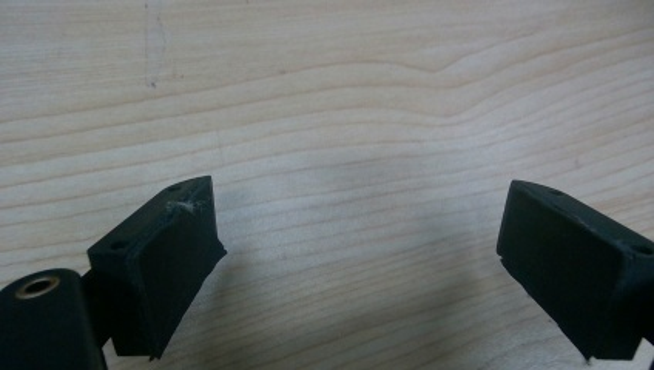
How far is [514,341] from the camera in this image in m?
0.103

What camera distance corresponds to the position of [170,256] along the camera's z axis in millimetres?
73

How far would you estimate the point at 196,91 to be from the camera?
0.468 ft

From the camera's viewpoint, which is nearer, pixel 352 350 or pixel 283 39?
pixel 352 350

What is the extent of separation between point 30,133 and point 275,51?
4.11 inches

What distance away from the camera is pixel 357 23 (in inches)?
6.27

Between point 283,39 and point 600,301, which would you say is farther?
point 283,39

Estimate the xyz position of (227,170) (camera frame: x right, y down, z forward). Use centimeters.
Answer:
(-3.7, -0.5, 12.6)

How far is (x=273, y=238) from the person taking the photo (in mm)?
115

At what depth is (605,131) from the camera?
0.140 m

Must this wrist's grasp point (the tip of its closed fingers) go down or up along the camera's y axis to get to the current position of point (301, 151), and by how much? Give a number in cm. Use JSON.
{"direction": "up", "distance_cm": 1.9}

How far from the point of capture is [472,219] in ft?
0.397

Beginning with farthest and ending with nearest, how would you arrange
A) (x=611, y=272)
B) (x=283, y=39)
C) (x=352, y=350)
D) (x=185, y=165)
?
(x=283, y=39) > (x=185, y=165) > (x=352, y=350) > (x=611, y=272)

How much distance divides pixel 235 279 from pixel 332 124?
0.071 m

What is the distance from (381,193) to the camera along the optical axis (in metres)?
0.124

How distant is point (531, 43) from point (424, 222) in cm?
10.8

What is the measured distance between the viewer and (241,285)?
0.108 metres

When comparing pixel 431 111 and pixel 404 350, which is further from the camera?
pixel 431 111

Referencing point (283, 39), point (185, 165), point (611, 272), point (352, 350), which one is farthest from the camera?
point (283, 39)

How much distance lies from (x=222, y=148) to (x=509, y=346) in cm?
12.0

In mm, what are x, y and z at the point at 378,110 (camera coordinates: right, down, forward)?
(23, -32, 142)

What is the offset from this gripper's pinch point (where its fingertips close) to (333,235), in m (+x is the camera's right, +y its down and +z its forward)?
(-0.008, 0.011, 0.004)

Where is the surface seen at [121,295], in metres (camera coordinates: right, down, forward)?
(-0.039, 0.021, 0.064)

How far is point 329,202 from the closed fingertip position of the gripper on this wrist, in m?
0.013

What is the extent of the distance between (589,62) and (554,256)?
0.129 m

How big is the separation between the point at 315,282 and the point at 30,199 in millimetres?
106

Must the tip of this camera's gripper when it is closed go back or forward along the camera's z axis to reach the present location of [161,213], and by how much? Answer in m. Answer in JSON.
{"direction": "back", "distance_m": 0.038}
